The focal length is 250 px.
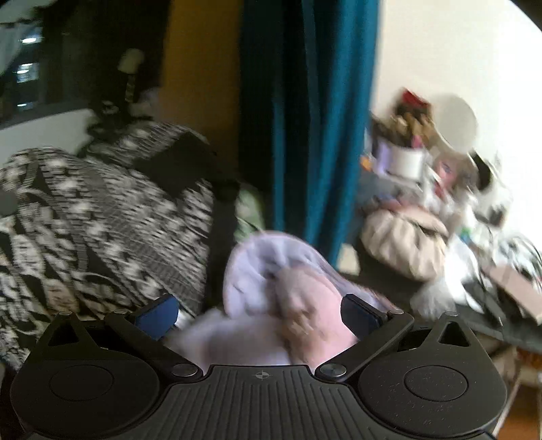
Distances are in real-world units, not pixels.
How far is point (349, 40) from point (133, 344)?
15.10 inches

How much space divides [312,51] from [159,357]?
1.156 feet

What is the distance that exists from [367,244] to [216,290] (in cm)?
40.8

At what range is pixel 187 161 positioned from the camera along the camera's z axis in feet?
1.00

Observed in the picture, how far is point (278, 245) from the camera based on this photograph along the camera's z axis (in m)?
0.26

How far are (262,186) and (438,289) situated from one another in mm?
403

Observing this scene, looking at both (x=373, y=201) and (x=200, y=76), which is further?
(x=373, y=201)

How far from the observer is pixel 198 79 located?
1.420ft

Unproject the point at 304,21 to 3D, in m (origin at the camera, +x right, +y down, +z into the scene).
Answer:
(0.057, -0.275, 0.237)

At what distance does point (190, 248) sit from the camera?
0.904 feet

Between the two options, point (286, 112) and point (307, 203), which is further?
point (307, 203)

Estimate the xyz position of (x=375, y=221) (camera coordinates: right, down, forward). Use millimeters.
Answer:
(271, -32, 553)

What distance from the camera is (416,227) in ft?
1.62

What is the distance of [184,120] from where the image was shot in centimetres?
49.0

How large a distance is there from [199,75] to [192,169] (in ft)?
0.89

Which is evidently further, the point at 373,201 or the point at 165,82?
the point at 373,201

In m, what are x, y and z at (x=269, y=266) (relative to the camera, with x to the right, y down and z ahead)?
(0.010, 0.031, 0.256)

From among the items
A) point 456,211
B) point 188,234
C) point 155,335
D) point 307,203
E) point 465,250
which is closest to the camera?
point 155,335

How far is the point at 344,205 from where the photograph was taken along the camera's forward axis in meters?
0.41

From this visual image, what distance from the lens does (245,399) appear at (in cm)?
4.7

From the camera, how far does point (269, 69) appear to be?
305 mm

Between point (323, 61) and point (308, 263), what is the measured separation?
25.6 centimetres

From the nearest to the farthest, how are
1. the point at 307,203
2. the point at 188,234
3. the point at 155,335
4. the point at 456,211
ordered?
the point at 155,335, the point at 188,234, the point at 307,203, the point at 456,211
